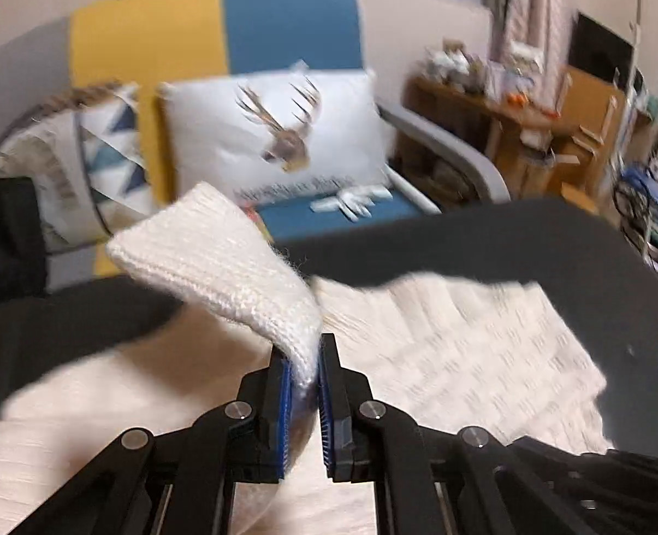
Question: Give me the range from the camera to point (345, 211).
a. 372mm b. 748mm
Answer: b

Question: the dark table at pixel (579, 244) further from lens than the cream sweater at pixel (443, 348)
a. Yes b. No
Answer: a

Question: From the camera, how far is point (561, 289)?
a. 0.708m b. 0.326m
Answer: b

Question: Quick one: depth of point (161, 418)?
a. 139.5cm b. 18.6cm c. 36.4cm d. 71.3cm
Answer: b

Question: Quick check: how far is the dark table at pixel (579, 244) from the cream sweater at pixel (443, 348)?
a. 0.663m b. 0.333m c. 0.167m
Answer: b

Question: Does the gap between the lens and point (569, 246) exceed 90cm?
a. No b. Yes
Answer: a

